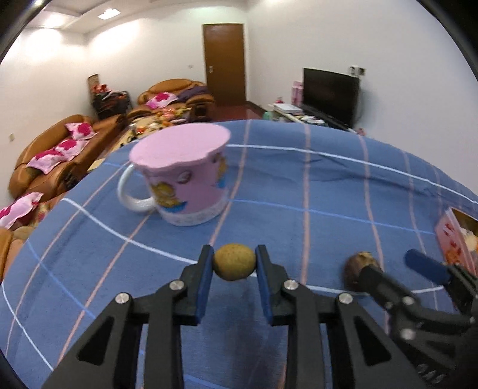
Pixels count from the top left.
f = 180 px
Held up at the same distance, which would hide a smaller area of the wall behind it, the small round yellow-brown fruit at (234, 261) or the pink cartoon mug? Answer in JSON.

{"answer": "the small round yellow-brown fruit"}

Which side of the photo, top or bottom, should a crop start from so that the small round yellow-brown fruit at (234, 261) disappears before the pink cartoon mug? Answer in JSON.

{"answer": "bottom"}

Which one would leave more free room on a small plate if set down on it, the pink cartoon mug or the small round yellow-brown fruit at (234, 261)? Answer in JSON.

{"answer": "the small round yellow-brown fruit"}

